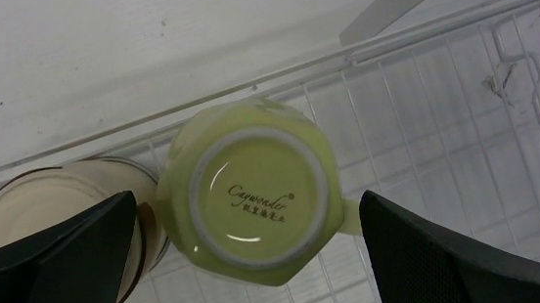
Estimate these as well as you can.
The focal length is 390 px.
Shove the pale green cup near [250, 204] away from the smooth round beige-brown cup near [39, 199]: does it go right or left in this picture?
right
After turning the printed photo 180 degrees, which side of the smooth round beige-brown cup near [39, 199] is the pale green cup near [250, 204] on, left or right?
left
